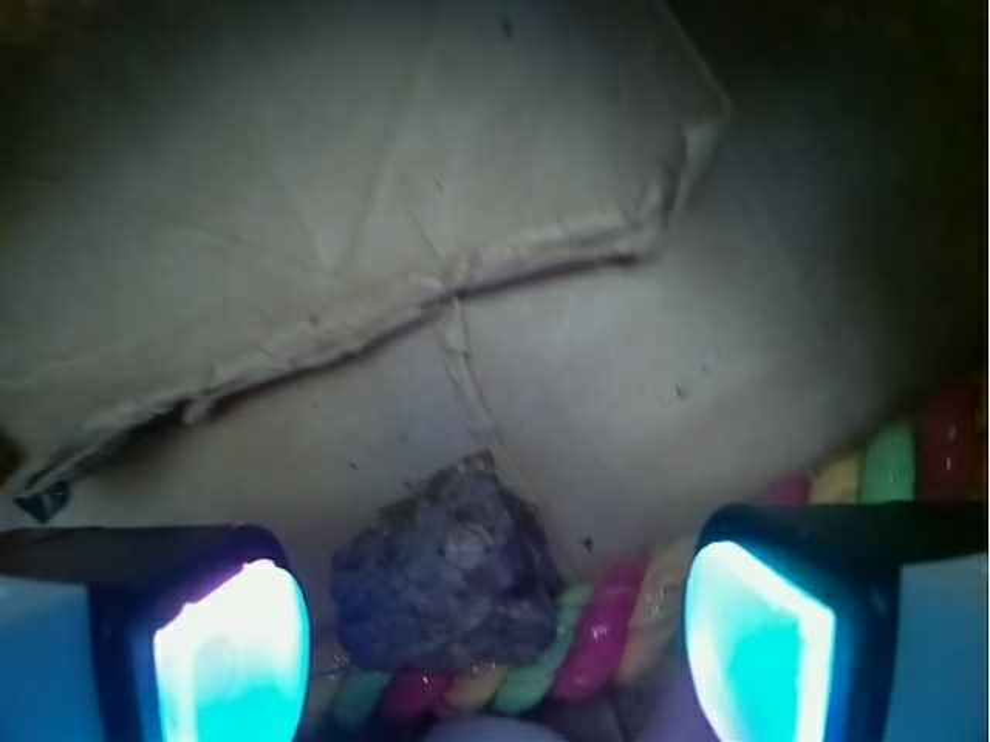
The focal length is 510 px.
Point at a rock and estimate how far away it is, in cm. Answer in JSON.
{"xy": [441, 588], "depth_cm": 7.5}
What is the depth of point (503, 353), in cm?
10.1
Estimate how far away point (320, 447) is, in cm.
10.5
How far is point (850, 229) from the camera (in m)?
0.088
